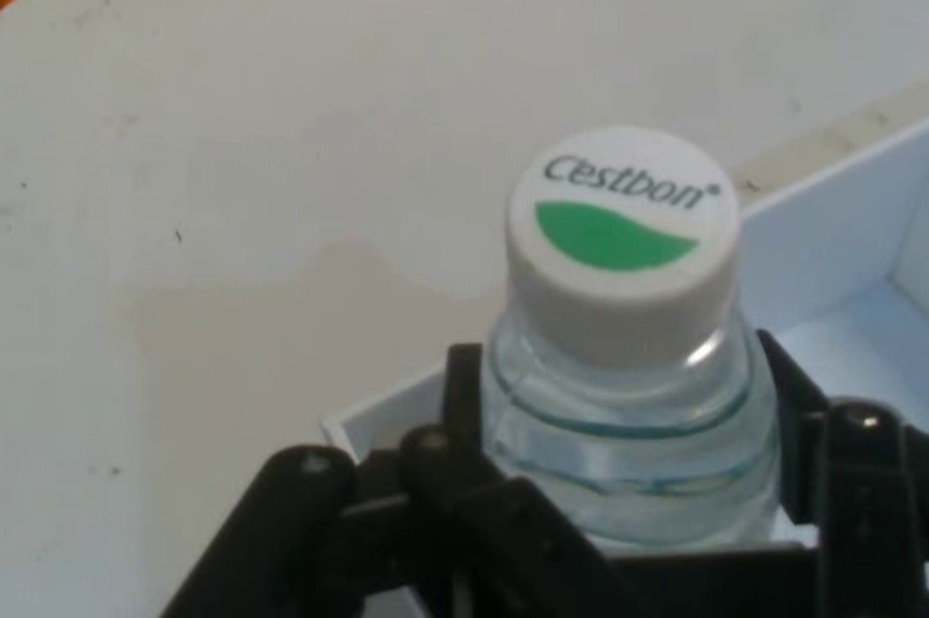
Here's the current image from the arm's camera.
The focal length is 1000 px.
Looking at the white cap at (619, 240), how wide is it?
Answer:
3.1cm.
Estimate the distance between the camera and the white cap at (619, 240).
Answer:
13.9cm.
